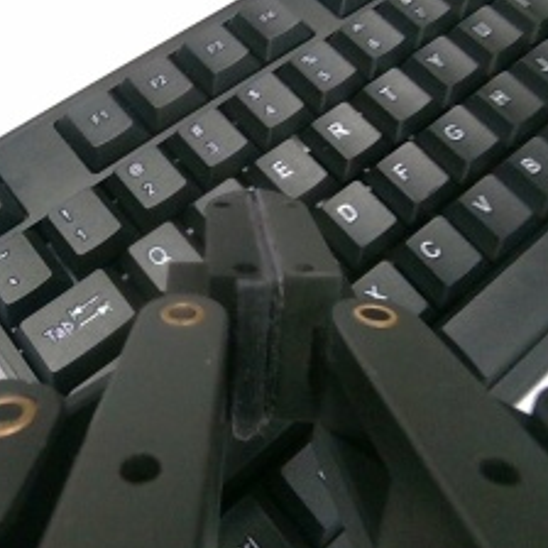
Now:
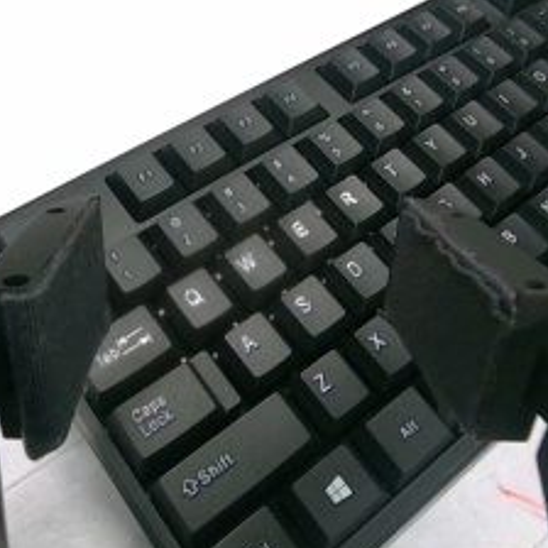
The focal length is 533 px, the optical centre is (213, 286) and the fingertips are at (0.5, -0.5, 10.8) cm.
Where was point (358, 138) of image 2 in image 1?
[349, 58]
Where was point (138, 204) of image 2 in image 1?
[92, 151]
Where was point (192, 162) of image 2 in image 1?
[153, 98]
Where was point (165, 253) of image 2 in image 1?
[125, 206]
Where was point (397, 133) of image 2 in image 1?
[395, 49]
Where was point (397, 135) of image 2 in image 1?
[396, 52]
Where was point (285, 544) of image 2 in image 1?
[276, 539]
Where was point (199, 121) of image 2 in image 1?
[161, 50]
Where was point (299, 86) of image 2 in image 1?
[278, 1]
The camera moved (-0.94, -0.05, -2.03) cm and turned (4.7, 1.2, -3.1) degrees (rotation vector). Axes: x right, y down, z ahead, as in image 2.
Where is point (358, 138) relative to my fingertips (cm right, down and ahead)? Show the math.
In image 1: (349, 58)
Lens distortion: small
Corrected for the turn = (349, 58) rotated by (-4.7, -1.2, 3.1) degrees = (344, 116)
Shift in y = 116 - 138 = -22 px
Pixels from centre = 116 - 286 = -170 px
Depth = (focal length · move down - pixels from centre · move ahead) / shift = (533 · (-0.05) - (-170) · (-2.03)) / (-22) = (-26.65 - 345.1) / (-22) = -371.75 / (-22) = 16.9 cm
Right of the camera = (x - centre x) · depth / focal length = (358 - 213) · 16.9 / 533 = 4.6 cm
Down from the camera = (y - centre y) · depth / focal length = (138 - 286) · 16.9 / 533 = -4.7 cm
Offset = (right, down, depth) - fingertips = (4.6, -4.7, 16.9) - (0.5, -0.5, 10.8) = (4.1, -4.2, 6.1) cm
Between the fingers? no
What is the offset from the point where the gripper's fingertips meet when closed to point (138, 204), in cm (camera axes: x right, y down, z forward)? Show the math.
In image 1: (92, 151)
Lens distortion: small
Corrected for the turn = (92, 151) rotated by (-4.7, -1.2, 3.1) degrees = (89, 190)
Shift in x = 89 - 138 = -49 px
Pixels from centre = 89 - 213 = -124 px
Depth = (focal length · move right - pixels from centre · move ahead) / shift = (533 · (-0.94) - (-124) · (-2.03)) / (-49) = (-501.02 - 251.72) / (-49) = -752.74 / (-49) = 15.4 cm
Right of the camera = (x - centre x) · depth / focal length = (138 - 213) · 15.4 / 533 = -2.2 cm
Down from the camera = (y - centre y) · depth / focal length = (204 - 286) · 15.4 / 533 = -2.4 cm
Offset = (right, down, depth) - fingertips = (-2.2, -2.4, 15.4) - (0.5, -0.5, 10.8) = (-2.7, -1.9, 4.6) cm
Between the fingers? no
